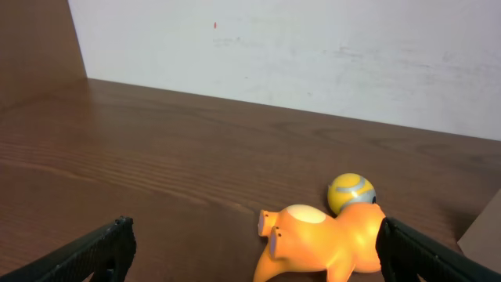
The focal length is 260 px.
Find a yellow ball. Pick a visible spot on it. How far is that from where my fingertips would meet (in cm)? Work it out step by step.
Where the fingertips would meet: at (249, 231), depth: about 9.5 cm
Yellow ball: at (352, 190), depth: about 29.9 cm
Ahead = object depth - fingertip depth = 29.9 - 9.5 = 20.4 cm
Right of the fingertips: about 11.9 cm
Down from the fingertips: about 2.4 cm
Straight-line distance = sqrt(ahead^2 + right^2 + down^2) = sqrt(20.4^2 + 11.9^2 + 2.4^2) = 23.7 cm
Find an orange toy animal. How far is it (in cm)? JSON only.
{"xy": [317, 243], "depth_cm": 22.0}
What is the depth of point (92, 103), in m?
0.54
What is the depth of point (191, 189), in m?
0.35
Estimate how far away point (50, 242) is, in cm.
26.4
